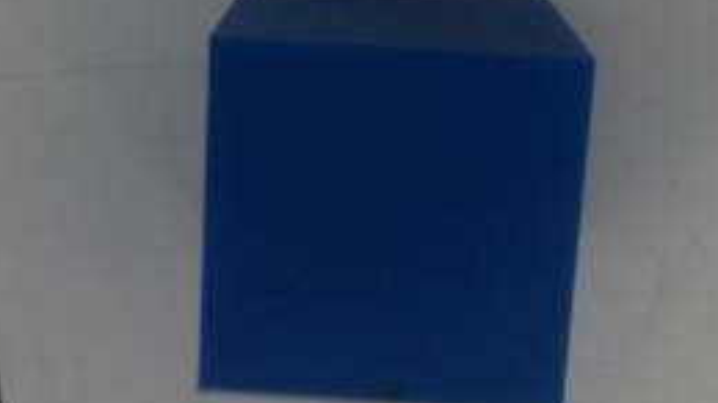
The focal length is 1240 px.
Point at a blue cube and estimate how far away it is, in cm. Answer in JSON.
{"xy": [399, 122], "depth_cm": 15.9}
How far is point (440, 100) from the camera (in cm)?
15.8
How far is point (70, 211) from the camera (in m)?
0.215
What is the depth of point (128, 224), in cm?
21.5
